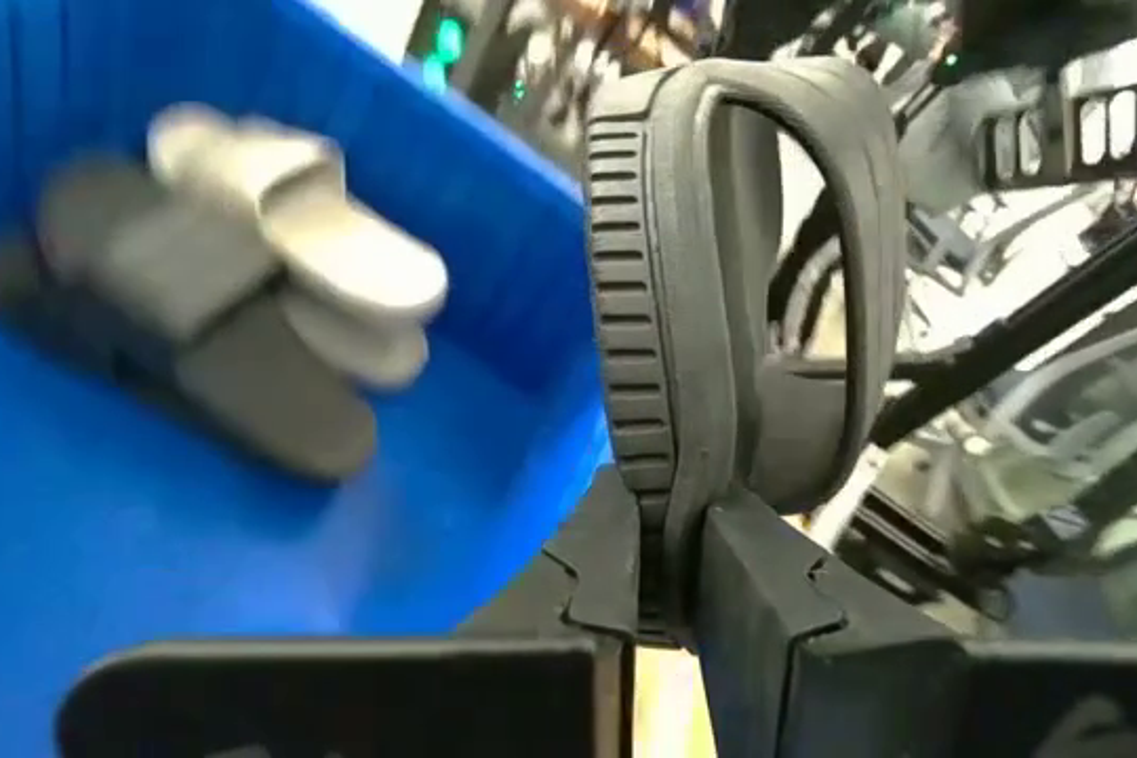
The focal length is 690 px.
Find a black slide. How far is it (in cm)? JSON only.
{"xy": [137, 295], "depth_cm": 38.8}
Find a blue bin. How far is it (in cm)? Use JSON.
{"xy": [125, 540], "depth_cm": 40.7}
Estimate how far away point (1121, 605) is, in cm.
176.9
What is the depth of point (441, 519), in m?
0.53
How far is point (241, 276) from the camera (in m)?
0.43
